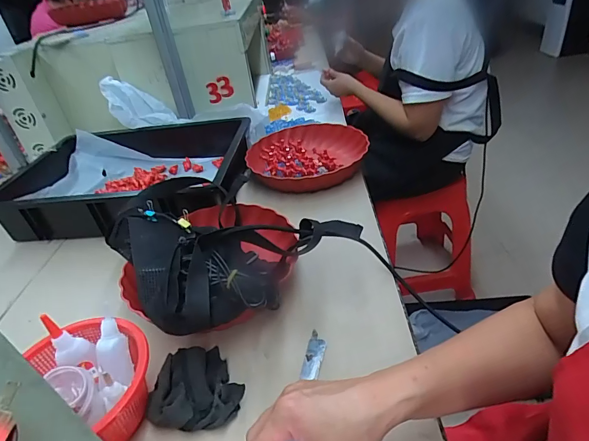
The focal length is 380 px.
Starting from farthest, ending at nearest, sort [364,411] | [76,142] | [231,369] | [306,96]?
[306,96] > [76,142] > [231,369] > [364,411]

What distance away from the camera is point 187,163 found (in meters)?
0.864

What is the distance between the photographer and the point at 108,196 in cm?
62.5

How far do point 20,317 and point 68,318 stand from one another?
0.059m

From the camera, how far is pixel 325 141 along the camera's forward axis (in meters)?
0.839

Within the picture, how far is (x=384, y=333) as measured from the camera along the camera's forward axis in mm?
459

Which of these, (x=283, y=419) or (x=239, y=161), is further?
(x=239, y=161)

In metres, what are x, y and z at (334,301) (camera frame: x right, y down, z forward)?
(0.052, 0.104, 0.496)

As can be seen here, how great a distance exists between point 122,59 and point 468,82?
78.1 centimetres

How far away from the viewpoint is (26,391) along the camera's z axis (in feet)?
0.656

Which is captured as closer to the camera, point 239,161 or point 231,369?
point 231,369

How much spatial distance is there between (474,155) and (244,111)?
63.2 centimetres

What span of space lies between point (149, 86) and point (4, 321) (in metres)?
0.545

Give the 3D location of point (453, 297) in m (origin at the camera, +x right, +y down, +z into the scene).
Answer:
(0.526, 0.253, 1.271)

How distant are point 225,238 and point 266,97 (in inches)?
34.85

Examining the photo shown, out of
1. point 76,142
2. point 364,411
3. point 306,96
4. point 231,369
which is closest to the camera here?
point 364,411

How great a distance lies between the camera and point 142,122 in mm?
848

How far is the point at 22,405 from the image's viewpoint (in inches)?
7.76

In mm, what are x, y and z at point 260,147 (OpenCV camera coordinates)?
(-69, -150, 794)

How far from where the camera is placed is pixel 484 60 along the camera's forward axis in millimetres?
901

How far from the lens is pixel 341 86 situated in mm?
1053

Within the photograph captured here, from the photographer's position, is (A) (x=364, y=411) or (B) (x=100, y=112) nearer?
(A) (x=364, y=411)

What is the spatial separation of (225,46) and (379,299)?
0.667m
